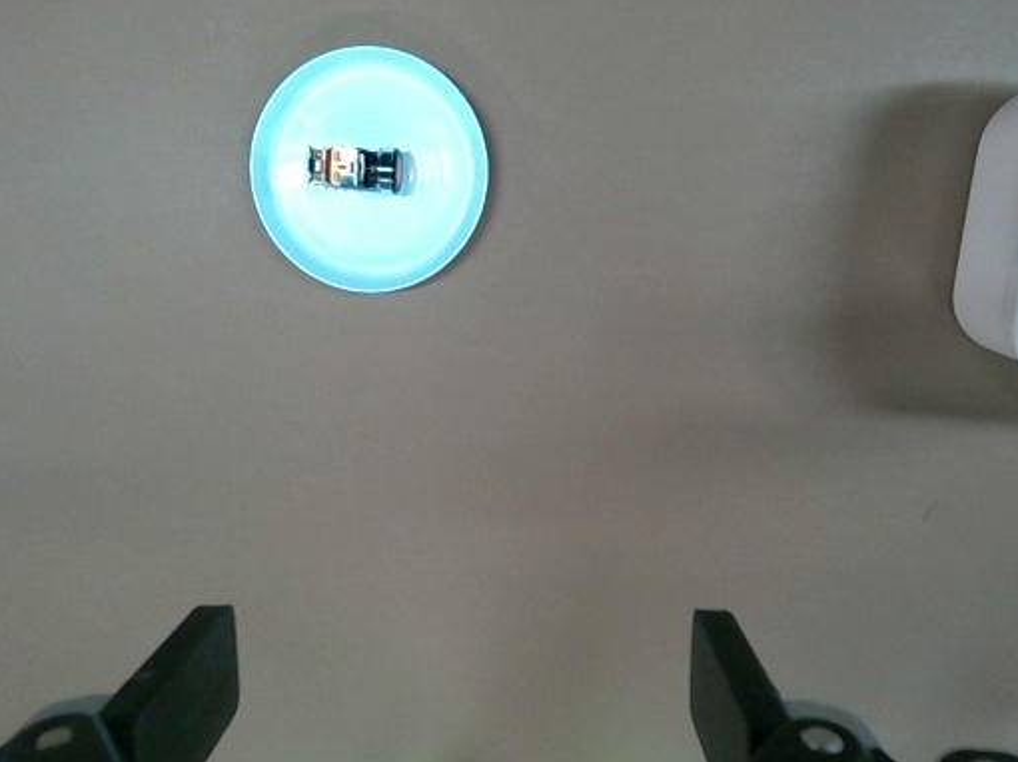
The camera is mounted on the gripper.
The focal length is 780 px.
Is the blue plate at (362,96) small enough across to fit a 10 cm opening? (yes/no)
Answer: No
